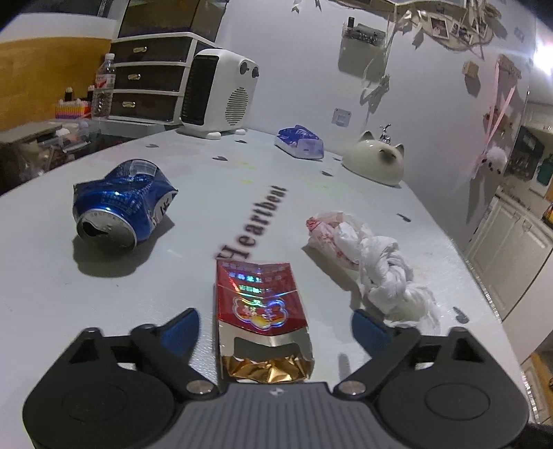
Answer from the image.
Q: Depth reading at the cat-shaped bowl at x=377, y=162, in cm? Answer in JSON.
A: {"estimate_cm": 58.4}
Q: Please give distance of the cat-shaped bowl at x=377, y=162 from the white heater at x=221, y=93. Answer in cm. Answer in JSON.
A: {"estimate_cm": 41.5}
Q: Which is the more distant of the blue tissue pack at x=301, y=141 and the red packet at x=258, y=304? Answer in JSON.
A: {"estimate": "blue tissue pack"}
Q: distance camera the white heater at x=221, y=93
Answer in cm. Answer in JSON.
A: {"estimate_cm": 51.3}
Q: How far into the scene is the crushed blue can at x=121, y=203, counting from the camera, in cm? Answer in JSON.
A: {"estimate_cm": 15.7}
Q: What distance separates the crumpled white plastic bag at x=366, y=255 from the camera, in cm? Answer in JSON.
A: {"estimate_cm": 20.5}
Q: How far is the crushed blue can at x=121, y=203 from the crumpled white plastic bag at x=366, y=255, in cm? Answer in JSON.
A: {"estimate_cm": 19.4}
